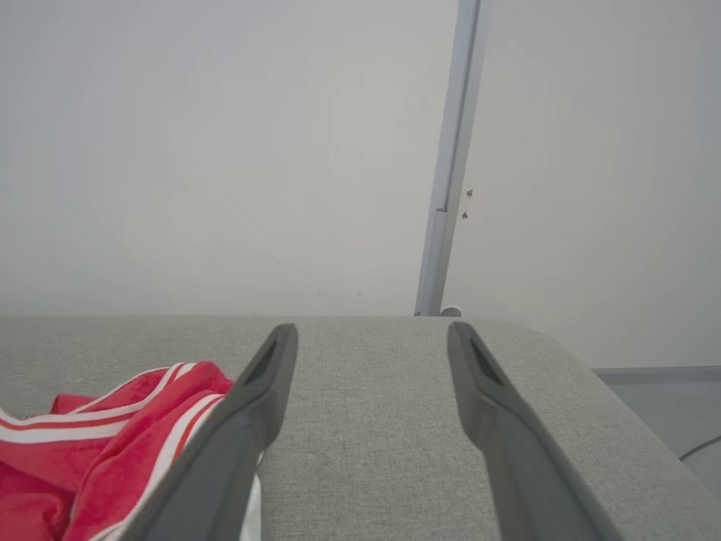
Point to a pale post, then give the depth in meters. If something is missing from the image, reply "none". (446, 188), 0.60 m
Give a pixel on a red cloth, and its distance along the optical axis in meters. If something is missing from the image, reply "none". (34, 458), 0.18 m
